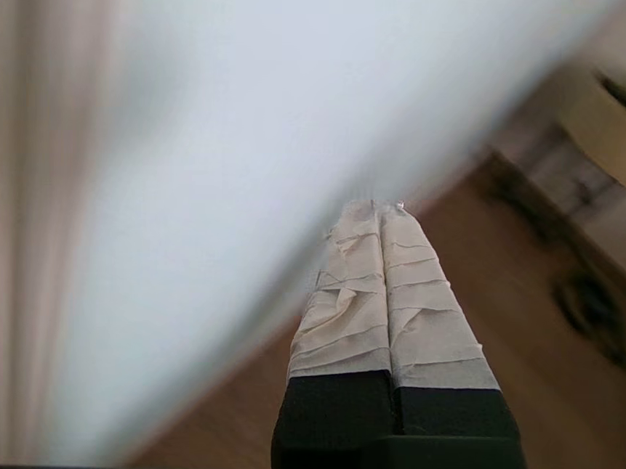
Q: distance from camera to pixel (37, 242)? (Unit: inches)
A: 7.6 in.
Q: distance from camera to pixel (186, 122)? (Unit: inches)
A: 8.2 in.
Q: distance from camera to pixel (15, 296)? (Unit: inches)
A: 8.2 in.
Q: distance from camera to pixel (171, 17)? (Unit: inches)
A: 6.3 in.
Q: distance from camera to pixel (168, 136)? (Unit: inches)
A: 8.1 in.
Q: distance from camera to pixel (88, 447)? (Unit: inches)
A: 19.4 in.
